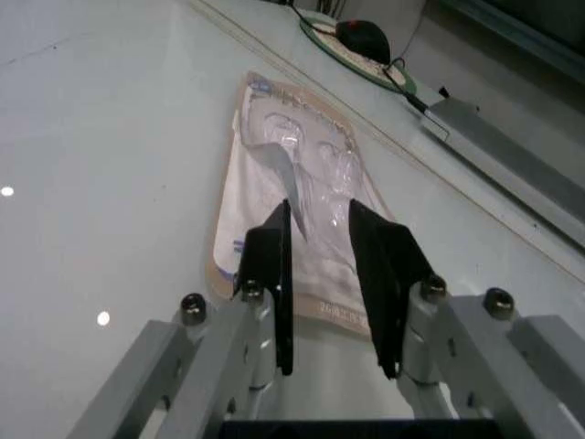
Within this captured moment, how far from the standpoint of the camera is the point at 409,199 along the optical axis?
22.5 centimetres

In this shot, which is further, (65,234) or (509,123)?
(509,123)

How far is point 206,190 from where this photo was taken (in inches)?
5.84

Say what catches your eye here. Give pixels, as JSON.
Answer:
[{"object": "clear plastic pack", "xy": [291, 187]}]

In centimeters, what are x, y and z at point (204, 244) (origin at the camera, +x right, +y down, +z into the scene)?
(-3.6, 0.7, 12.7)

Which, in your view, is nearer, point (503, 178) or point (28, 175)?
point (28, 175)

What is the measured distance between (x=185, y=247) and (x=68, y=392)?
5.3 cm

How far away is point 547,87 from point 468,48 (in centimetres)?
45.3

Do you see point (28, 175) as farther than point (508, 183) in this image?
No

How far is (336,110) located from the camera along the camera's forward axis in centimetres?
28.4

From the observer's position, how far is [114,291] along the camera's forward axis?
101 millimetres

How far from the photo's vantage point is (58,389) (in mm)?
79

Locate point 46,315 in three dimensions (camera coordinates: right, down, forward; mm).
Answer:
(-73, 21, 88)

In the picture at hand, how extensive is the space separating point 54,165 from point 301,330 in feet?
0.379

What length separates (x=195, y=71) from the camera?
0.224m

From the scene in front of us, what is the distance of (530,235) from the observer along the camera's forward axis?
26.9cm

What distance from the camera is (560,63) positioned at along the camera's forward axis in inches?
59.20

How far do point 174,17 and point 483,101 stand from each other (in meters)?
2.101
